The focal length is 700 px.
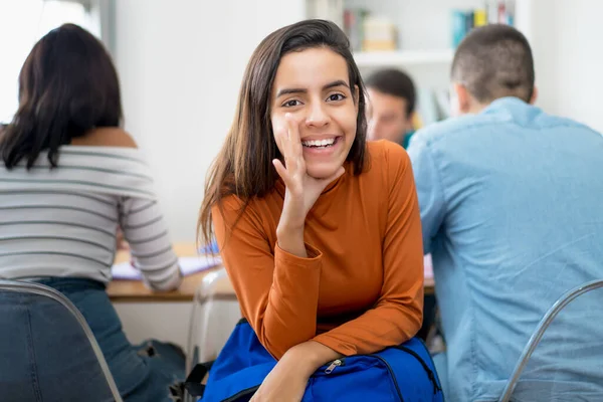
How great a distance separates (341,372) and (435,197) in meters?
0.54

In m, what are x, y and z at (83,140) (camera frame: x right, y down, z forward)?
(-0.55, -0.15, 1.77)

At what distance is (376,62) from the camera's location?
11.5 feet

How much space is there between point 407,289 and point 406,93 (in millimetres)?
1774

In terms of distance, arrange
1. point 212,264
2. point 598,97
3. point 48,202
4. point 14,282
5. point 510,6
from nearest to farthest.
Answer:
1. point 14,282
2. point 48,202
3. point 212,264
4. point 598,97
5. point 510,6

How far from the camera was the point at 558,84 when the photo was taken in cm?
334

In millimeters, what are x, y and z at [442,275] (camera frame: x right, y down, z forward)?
(336, 178, 1662)

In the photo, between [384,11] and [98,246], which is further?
[384,11]

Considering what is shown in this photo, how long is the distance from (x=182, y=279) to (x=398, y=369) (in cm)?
92

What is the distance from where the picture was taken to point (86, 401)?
1.44 meters

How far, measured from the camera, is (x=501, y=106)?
1.70 m

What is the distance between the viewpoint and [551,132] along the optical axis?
5.26ft

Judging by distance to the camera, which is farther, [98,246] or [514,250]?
[98,246]

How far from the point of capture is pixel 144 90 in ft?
11.7

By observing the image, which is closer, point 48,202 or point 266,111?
point 266,111

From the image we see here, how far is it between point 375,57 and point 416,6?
1.47 feet

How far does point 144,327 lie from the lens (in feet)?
10.8

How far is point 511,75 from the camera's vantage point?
1.88 meters

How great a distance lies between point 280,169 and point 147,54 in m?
2.47

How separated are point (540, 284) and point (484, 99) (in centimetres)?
63

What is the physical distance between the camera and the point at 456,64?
1971 millimetres

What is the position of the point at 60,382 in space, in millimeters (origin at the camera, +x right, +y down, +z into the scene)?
(-491, 370, 1424)

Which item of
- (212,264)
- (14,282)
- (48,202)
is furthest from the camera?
(212,264)
